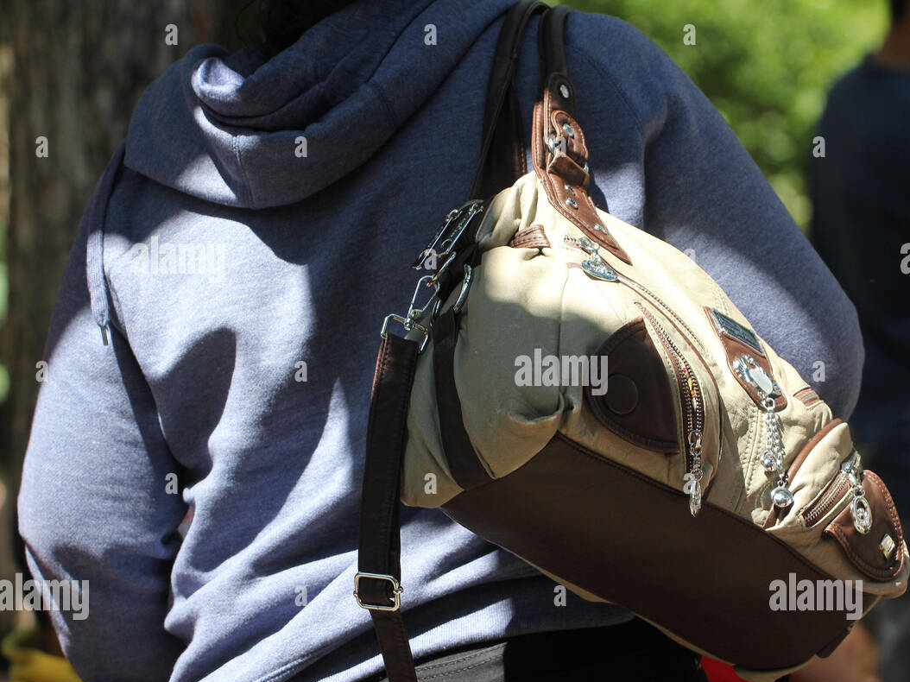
### what's the real distance the silver charm on bag near (x=770, y=426) to the brown leather strap near (x=388, y=530)
Report lengths in centimeters. Tell me briefly.
About 26 centimeters, straight-line.

### Camera-to-brown leather trim near (x=654, y=553) range in centimeters? Answer in a sentence.
That's 124 centimeters.

### Give me the direct distance from the sweatshirt sleeve near (x=102, y=500) to the brown leather trim near (x=654, y=553). Report lengths in centimeters. Tell me briefly.
Looks like 43 centimeters.

### Give me the depth of the silver charm on bag near (x=770, y=426). Report lengths in centimeters. Tell me briefly.
Roughly 124 centimeters.

### I'm checking: the brown leather strap near (x=388, y=530) further than 90 centimeters from the camera?
yes

